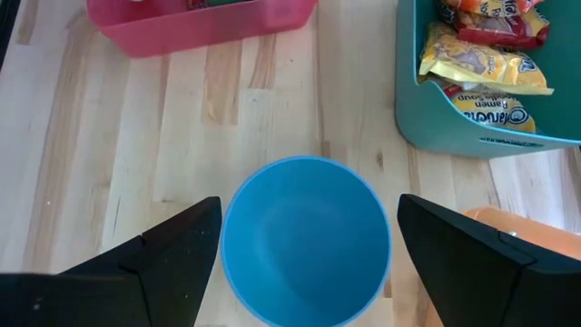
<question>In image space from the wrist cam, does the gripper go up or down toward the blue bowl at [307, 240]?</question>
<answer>Down.</answer>
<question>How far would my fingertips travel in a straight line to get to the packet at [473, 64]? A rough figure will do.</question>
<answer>0.30 m.</answer>
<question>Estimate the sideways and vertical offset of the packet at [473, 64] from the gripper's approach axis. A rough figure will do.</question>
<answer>Right 0.18 m; up 0.04 m.</answer>
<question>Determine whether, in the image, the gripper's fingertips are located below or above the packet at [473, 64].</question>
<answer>Below.</answer>
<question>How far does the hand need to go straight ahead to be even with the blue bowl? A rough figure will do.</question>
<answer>0.17 m.</answer>
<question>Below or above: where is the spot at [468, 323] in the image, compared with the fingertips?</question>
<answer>Below.</answer>
